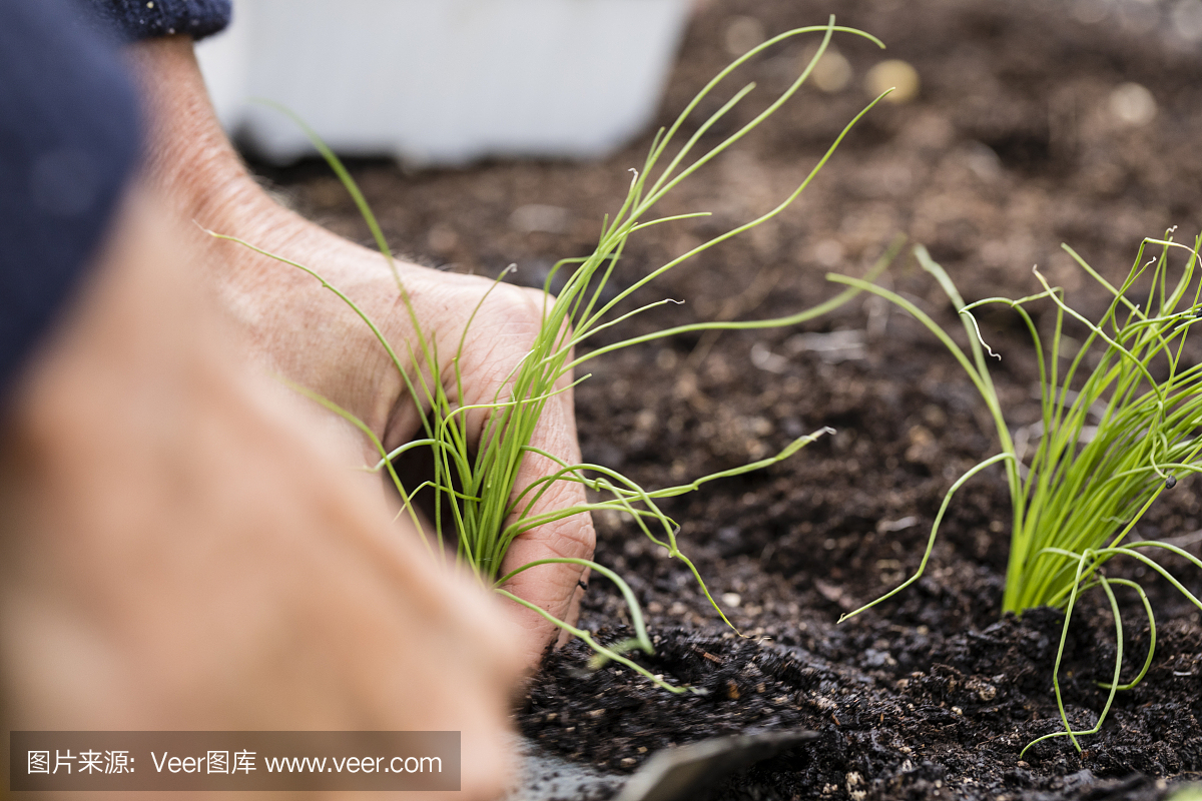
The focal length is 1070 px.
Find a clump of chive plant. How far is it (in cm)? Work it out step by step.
Position in the image: (553, 362)
Edges: (443, 555), (831, 17)
Size in the image = sqrt((831 - 443)**2 + (555 - 17)**2) = 663 px
Actual size ~ 17.5 cm
Distance from the camera = focal length * actual size / size in the image = 1070 * 17.5 / 663 = 28.2 cm
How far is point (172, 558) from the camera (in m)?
0.170
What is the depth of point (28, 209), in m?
0.169
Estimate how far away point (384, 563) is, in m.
0.182
